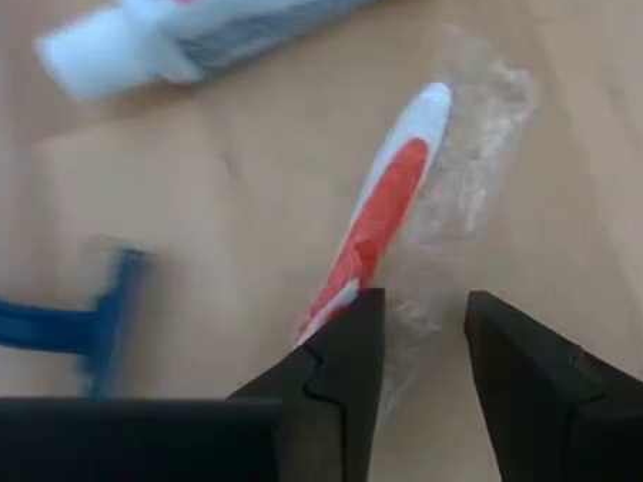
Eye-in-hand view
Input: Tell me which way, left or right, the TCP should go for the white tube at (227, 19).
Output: Left
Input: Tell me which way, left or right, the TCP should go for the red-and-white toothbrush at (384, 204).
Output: Left
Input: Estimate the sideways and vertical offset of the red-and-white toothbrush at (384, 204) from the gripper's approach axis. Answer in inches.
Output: Left 0.5 in, then up 0.9 in
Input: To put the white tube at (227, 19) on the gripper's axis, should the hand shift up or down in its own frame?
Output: Up
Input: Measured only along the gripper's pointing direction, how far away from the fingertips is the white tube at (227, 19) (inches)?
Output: 0.6 in
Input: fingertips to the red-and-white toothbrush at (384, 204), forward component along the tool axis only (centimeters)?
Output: 0.8 cm
